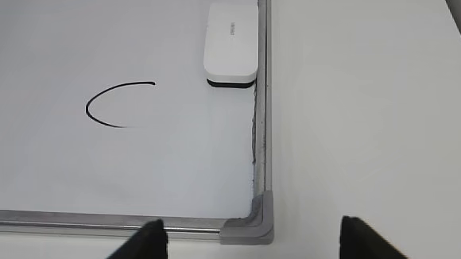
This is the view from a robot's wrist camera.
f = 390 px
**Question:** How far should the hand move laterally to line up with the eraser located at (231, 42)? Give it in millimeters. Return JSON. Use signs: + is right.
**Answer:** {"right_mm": -17}

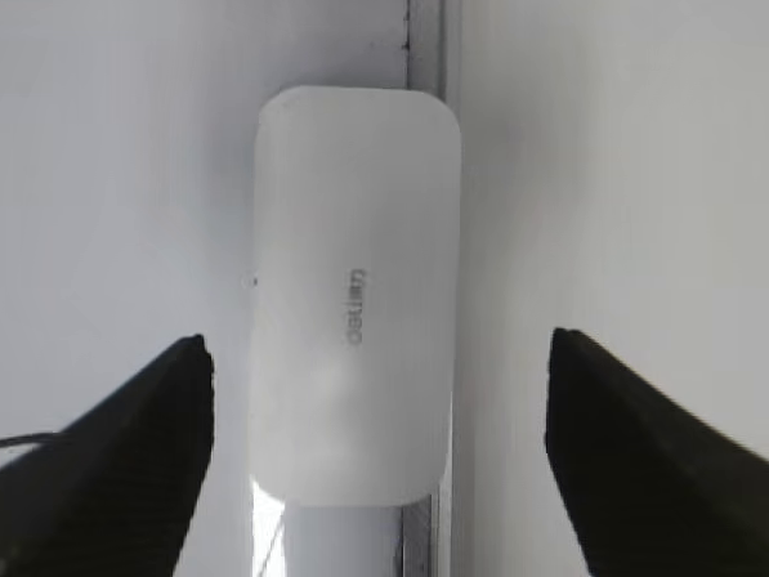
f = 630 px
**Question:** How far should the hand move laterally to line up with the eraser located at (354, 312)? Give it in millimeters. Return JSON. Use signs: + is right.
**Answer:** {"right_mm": -6}

